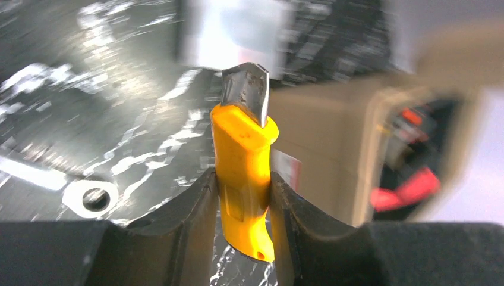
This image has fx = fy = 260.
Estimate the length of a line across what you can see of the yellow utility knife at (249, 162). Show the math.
Physical span ~ 2.7 cm
Endpoints: (216, 166), (269, 161)
Span in pixels = sqrt((269 - 216)**2 + (166 - 161)**2) = 53 px
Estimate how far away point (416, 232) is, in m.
0.03
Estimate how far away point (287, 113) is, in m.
0.31
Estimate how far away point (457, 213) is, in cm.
74.8
